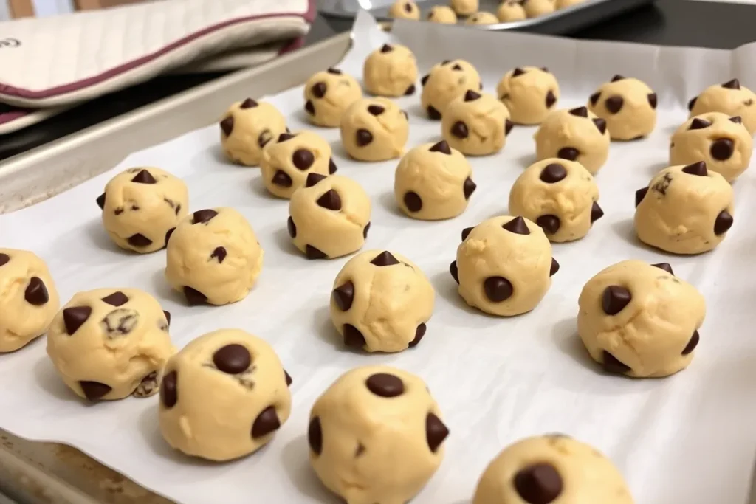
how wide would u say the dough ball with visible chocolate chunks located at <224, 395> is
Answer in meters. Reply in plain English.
About 0.039 m across.

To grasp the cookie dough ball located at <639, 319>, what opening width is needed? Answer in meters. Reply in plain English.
Probably around 0.037 m.

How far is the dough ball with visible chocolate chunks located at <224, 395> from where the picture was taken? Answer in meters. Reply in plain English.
Depth: 0.283 m.

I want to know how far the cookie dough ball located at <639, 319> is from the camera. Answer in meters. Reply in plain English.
Approximately 0.312 m.

